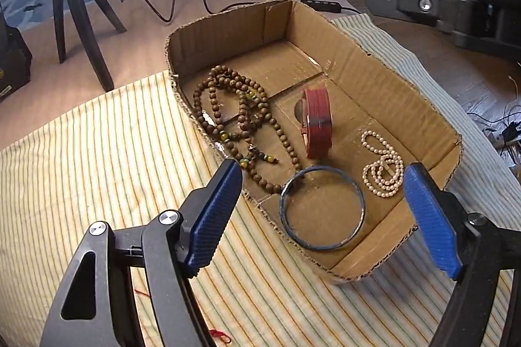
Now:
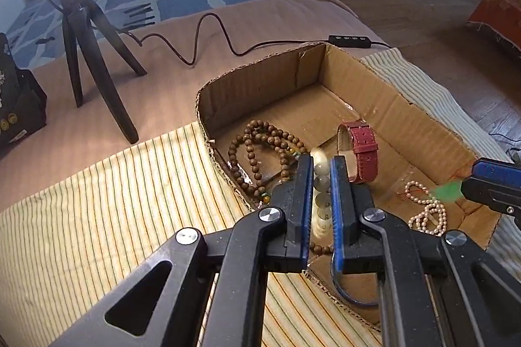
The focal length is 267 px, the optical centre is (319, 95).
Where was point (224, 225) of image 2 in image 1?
[183, 164]
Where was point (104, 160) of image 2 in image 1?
[80, 106]
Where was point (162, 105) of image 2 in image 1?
[138, 57]
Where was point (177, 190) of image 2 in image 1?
[143, 130]
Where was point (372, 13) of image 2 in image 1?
out of view
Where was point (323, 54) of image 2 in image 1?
[290, 10]
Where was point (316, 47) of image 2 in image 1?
[283, 3]
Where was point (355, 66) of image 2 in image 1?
[317, 20]
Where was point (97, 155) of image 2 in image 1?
[74, 102]
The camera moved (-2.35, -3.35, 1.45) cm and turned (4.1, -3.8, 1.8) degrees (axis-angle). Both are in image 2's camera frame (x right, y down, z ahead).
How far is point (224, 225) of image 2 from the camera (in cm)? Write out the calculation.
In image 1: (183, 164)
Lens distortion: too large to triangulate
Estimated depth ≈ 19.9 cm
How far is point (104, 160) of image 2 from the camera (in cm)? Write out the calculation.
In image 1: (80, 106)
Lens distortion: too large to triangulate
Estimated depth ≈ 20.8 cm
